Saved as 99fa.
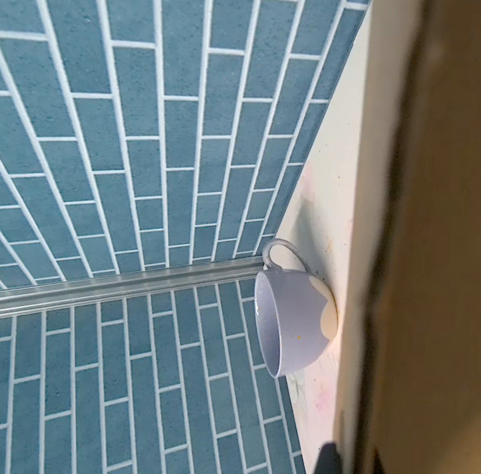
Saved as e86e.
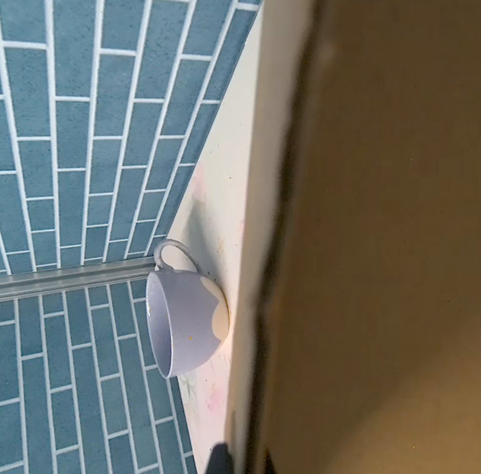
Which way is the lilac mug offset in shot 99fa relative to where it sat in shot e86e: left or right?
right
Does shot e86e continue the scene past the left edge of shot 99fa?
no
